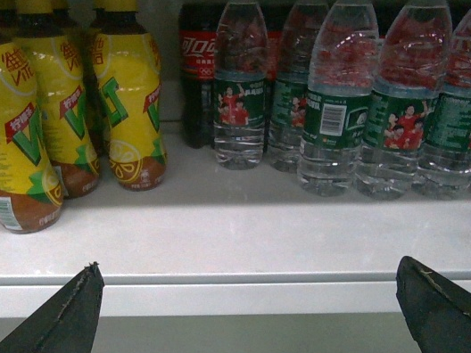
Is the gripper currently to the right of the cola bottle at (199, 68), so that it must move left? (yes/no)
Yes.
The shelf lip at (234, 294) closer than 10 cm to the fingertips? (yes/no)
No.
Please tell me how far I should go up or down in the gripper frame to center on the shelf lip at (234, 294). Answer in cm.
15 cm down.
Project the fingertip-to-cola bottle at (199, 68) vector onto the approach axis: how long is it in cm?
41 cm.
